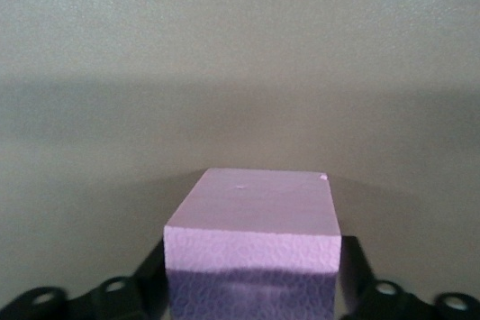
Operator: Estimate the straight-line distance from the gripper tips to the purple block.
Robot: About 5.7cm.
